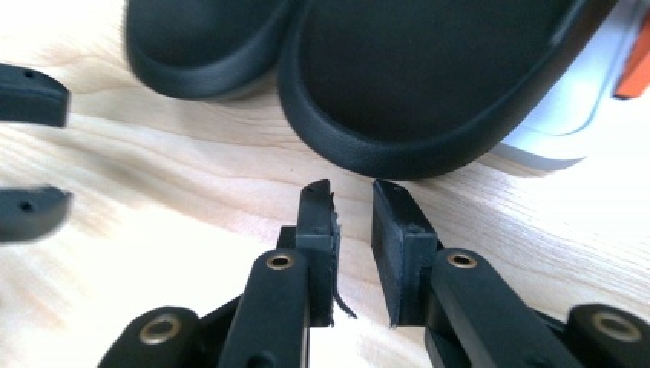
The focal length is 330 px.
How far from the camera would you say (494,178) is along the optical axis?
5.22 inches

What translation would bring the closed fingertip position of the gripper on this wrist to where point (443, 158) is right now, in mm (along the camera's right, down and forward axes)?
(28, -14, -9)

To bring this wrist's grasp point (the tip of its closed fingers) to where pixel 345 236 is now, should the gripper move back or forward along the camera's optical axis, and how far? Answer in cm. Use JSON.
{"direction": "forward", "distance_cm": 2.7}

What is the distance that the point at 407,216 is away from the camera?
0.078 meters

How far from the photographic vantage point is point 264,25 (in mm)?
127

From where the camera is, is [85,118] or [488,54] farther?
[85,118]

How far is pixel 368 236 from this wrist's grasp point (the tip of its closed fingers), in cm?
3.1

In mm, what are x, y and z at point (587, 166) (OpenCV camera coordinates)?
(101, -7, 127)

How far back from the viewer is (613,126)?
11.9cm

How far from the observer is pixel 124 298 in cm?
15.4

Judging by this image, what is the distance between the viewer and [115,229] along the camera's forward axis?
16.3 cm

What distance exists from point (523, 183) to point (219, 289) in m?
0.133

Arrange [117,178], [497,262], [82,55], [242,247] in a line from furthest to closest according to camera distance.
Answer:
[82,55]
[117,178]
[242,247]
[497,262]

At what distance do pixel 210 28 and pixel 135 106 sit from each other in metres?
0.072

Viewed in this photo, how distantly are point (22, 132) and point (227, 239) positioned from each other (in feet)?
0.483

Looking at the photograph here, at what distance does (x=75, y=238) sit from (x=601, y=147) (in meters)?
0.239

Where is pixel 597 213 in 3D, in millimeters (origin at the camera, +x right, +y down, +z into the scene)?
(101, 11, 123)

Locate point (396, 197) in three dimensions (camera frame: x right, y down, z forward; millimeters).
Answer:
(20, 4, 91)

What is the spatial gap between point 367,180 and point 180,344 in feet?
0.345

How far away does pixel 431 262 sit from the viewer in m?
0.072

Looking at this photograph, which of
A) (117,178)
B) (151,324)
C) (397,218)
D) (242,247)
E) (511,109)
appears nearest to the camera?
(151,324)

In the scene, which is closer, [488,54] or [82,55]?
[488,54]

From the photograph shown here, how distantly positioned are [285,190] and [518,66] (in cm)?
9.9

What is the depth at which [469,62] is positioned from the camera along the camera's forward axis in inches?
4.22

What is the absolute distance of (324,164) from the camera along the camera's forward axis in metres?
0.149

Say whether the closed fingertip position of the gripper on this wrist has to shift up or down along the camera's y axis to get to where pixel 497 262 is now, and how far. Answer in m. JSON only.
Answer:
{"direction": "down", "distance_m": 0.023}

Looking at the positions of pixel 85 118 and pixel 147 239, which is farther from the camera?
pixel 85 118
